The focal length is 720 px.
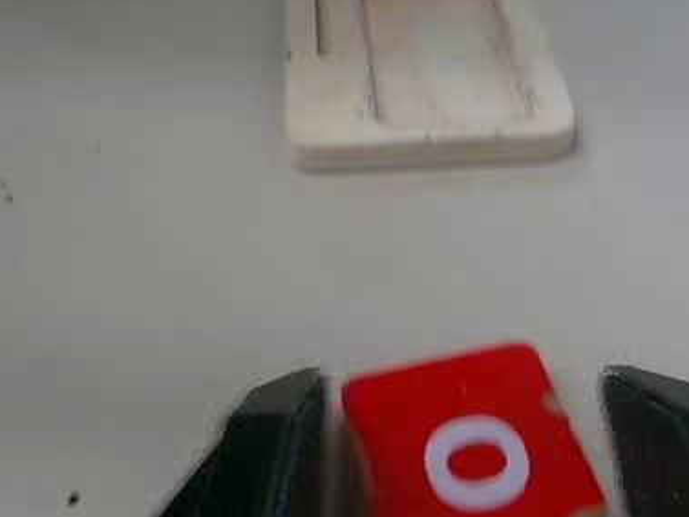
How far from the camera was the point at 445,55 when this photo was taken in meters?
0.169

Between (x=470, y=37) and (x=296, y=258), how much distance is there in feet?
0.256

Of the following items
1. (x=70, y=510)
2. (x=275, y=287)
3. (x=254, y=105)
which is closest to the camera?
(x=70, y=510)

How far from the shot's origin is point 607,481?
0.329ft

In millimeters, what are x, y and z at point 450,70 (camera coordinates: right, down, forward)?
(24, -42, 165)

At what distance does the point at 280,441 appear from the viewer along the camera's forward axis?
0.278 ft

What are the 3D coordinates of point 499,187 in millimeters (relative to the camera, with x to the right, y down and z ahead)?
(31, -14, 142)

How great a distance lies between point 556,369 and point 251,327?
0.050 metres

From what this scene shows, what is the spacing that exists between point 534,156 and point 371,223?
38 millimetres

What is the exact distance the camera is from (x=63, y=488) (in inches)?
4.07

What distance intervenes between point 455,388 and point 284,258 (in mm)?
43

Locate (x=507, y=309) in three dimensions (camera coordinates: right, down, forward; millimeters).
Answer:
(28, 9, 121)

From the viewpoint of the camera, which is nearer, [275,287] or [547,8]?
[275,287]

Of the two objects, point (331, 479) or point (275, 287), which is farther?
point (275, 287)

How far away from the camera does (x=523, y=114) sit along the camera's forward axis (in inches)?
6.08

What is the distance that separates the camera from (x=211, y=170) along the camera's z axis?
0.149m

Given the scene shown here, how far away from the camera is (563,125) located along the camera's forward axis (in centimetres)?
14.7

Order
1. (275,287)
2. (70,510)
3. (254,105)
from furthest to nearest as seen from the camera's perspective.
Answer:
1. (254,105)
2. (275,287)
3. (70,510)

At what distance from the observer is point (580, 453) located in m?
0.096

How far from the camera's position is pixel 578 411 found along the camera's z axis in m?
0.108

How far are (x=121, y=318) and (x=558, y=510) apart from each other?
77 mm

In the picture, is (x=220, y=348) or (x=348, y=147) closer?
(x=220, y=348)

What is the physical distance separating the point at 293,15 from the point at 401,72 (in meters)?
0.034
